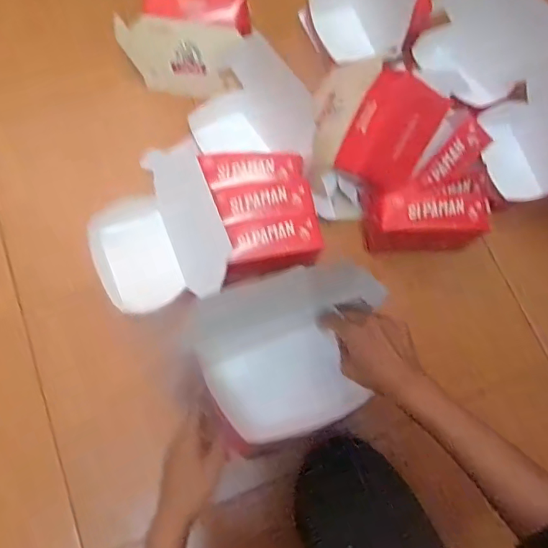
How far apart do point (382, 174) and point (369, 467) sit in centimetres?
45.8

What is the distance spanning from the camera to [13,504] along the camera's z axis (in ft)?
2.58

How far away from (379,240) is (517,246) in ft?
0.96

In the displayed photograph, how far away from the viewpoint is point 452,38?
3.225 ft

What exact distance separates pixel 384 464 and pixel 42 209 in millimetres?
745

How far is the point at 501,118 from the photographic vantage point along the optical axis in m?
0.97

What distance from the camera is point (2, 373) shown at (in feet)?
2.65

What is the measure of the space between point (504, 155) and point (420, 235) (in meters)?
0.37

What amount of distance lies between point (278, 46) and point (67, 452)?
1.10 metres

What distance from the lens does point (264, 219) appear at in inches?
29.71

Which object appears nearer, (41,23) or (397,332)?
(397,332)

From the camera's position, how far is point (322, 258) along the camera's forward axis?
0.89 metres

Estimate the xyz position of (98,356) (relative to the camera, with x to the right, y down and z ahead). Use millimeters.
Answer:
(-285, 134, 786)

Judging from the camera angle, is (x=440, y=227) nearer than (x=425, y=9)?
Yes

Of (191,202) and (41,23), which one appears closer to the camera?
(191,202)

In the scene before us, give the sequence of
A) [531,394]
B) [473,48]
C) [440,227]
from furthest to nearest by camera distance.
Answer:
[473,48] > [531,394] > [440,227]

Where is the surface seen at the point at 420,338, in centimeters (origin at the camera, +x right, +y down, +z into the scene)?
(27.5, 12.2, 91.1)

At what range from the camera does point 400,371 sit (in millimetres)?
535

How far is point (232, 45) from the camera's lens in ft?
2.89

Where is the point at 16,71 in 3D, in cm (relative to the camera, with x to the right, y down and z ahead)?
(-51.9, -40.9, 97.6)

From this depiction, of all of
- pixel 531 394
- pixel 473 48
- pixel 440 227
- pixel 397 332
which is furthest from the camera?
pixel 473 48

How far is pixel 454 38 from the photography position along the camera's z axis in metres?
0.98

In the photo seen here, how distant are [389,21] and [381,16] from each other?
1.10 inches
